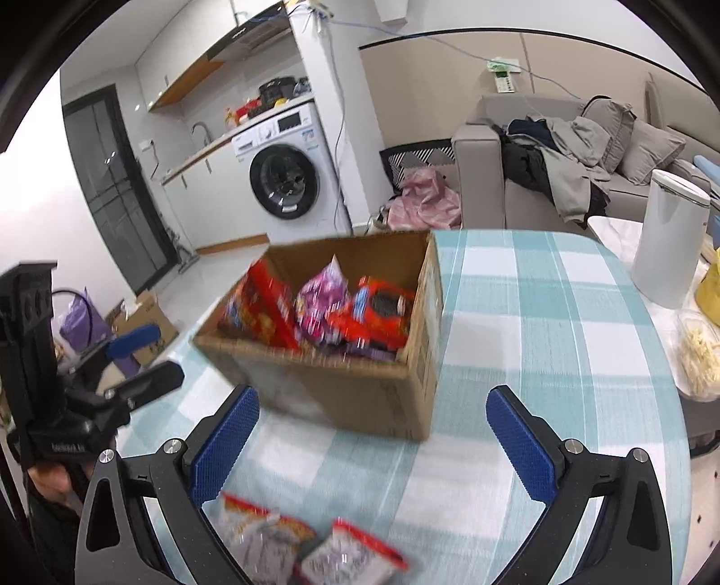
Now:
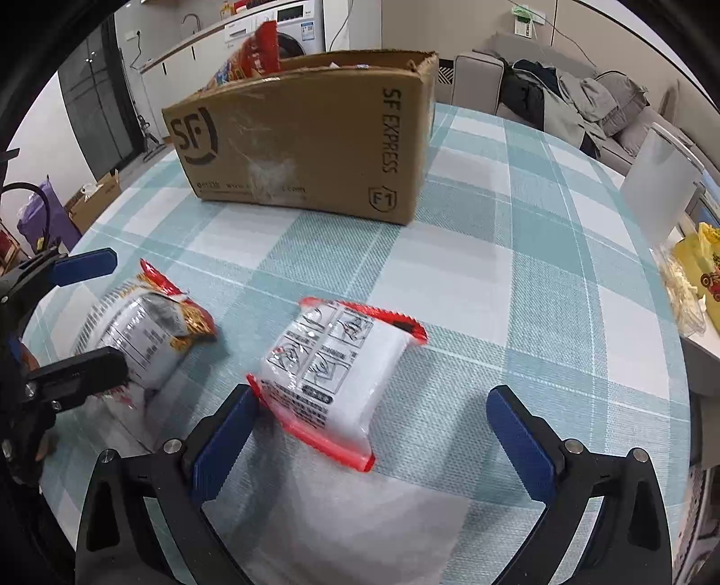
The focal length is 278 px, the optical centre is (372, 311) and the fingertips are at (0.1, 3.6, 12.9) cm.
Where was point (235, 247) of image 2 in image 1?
[287, 461]
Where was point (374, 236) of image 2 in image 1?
[399, 455]
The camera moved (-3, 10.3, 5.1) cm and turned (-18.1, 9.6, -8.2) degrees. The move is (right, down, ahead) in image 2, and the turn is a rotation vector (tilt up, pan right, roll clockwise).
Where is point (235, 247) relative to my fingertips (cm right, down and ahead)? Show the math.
Match in image 1: (287, 461)
Lens distortion: too large to triangulate
Depth by eye: about 18.9 cm
Right of the camera: about -10.5 cm
Down from the camera: about -4.9 cm
Offset = (right, down, depth) - fingertips = (-10.5, -4.9, 18.9) - (0.1, 3.6, 12.9) = (-10.6, -8.5, 6.0) cm
Between the fingers? no
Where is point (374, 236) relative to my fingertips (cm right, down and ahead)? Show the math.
Match in image 1: (399, 455)
Lens distortion: too large to triangulate
Depth by eye: about 19.0 cm
Right of the camera: about 0.1 cm
Down from the camera: about -5.3 cm
Offset = (right, down, depth) - fingertips = (0.1, -5.3, 19.0) - (0.1, 3.6, 12.9) = (0.0, -8.9, 6.1) cm
Between the fingers? no
